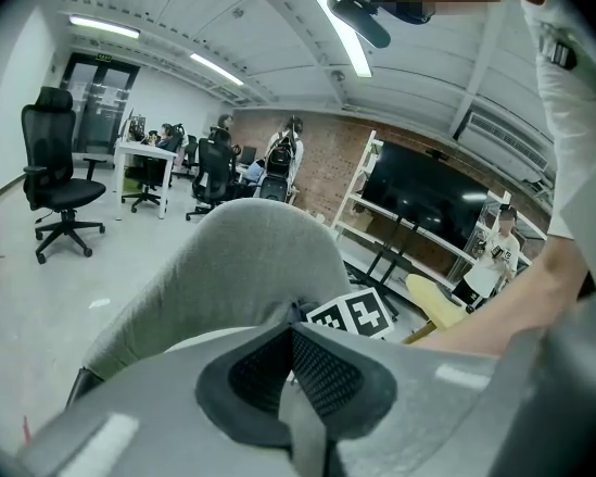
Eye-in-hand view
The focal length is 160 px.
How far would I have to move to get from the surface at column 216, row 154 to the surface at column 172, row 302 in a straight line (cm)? roughly 172.6cm
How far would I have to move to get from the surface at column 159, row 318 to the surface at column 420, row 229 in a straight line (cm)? roughly 273.9cm
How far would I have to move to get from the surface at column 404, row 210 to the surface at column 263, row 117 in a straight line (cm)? roughly 398.1cm
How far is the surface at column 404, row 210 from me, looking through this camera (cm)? roughly 153.1cm
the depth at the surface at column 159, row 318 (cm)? roughly 17.4cm
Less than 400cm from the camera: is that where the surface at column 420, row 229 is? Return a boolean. true
